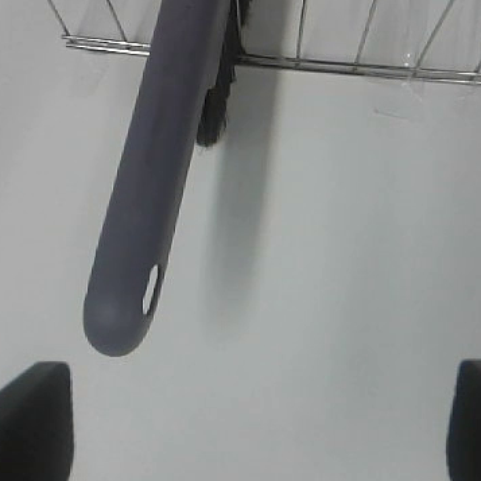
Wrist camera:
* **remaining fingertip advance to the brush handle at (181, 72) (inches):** 8.1
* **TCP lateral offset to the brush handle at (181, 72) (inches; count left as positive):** 1.2
